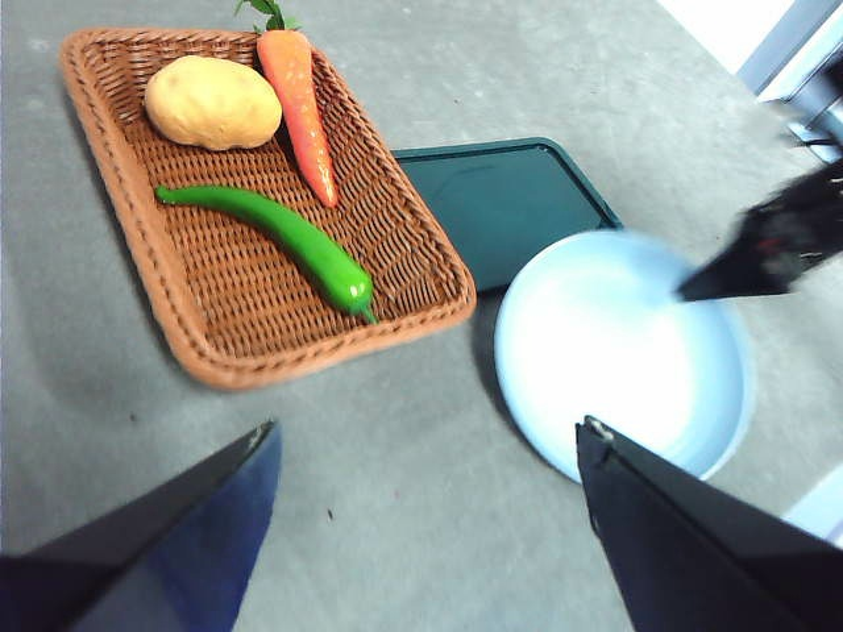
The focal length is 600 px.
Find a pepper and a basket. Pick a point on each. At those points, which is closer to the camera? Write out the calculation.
Pepper: at (278, 236), depth: about 41.4 cm
Basket: at (146, 282), depth: about 31.9 cm
Compare the depths: 31.9 < 41.4
Closer to the camera: basket
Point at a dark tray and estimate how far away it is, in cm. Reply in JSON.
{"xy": [503, 203], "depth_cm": 56.4}
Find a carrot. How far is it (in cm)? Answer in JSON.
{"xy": [300, 96], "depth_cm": 45.4}
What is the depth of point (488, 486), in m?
0.394
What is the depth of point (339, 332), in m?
0.405
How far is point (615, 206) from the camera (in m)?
0.634
